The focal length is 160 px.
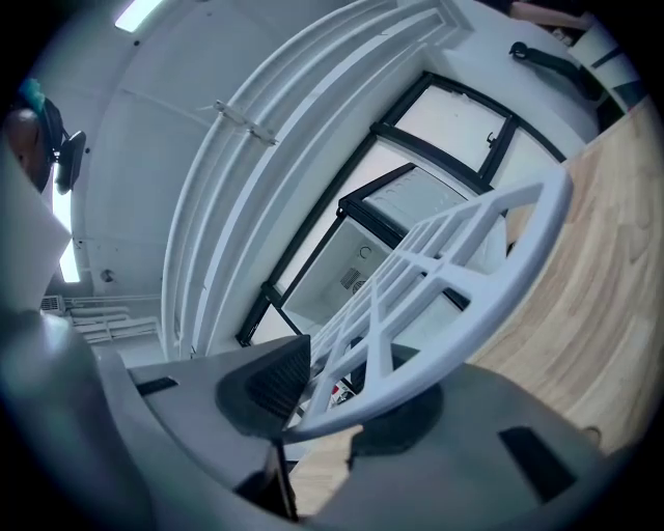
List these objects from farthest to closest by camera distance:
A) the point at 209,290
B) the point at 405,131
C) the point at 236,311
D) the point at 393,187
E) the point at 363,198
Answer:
1. the point at 236,311
2. the point at 209,290
3. the point at 405,131
4. the point at 393,187
5. the point at 363,198

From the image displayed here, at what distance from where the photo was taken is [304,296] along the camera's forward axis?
1.789 feet

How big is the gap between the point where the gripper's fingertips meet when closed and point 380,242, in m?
0.313

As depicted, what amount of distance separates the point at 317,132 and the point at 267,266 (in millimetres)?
1104

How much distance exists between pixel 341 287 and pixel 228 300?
1.226 metres

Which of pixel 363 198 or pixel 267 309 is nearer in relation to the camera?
pixel 363 198

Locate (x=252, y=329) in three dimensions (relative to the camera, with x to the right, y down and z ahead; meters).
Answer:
(-0.890, 0.757, 1.549)

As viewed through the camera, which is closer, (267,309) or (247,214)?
(247,214)

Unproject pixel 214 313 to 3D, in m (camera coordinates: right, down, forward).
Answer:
(-1.263, 0.560, 1.390)

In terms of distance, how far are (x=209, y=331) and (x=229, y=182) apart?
5.636ft

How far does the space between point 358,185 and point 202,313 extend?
1.868 m

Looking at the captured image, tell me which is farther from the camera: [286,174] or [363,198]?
[286,174]

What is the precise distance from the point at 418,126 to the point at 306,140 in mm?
850

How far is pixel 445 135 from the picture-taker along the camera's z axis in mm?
792

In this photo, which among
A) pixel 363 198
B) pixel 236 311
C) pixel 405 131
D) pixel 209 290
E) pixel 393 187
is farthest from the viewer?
pixel 236 311

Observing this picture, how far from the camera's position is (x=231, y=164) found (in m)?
0.716

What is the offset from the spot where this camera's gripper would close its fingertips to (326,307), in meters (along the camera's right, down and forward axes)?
(-0.020, 0.146, 0.550)

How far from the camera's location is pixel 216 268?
3.679 feet

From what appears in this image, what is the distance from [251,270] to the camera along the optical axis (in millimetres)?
1145

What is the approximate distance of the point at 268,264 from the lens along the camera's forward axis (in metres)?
1.269

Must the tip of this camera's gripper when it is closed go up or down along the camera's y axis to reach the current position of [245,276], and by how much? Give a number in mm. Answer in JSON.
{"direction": "down", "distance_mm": 67}

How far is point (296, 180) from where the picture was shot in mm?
941

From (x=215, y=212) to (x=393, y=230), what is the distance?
102.2cm

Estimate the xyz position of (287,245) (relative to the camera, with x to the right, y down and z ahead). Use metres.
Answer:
(-0.384, -0.139, 1.311)

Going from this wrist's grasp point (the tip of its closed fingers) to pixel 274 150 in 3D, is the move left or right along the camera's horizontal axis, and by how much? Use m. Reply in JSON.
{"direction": "left", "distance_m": 0.371}

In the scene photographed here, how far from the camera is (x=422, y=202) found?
15.04 inches

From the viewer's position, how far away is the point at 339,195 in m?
1.162
